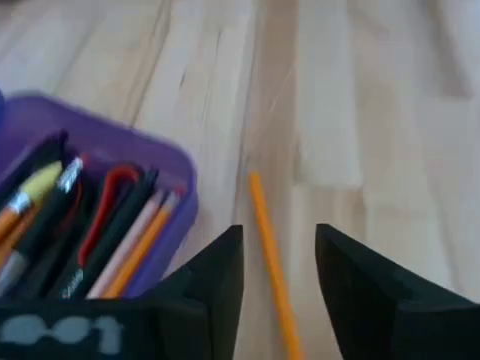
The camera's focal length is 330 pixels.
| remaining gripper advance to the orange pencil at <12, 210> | 2in. |
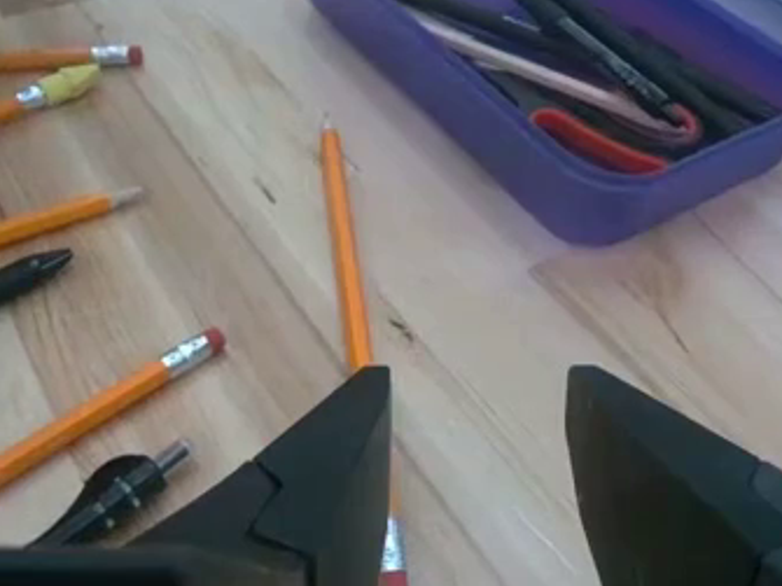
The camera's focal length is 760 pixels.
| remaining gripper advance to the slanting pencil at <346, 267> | 5in. |
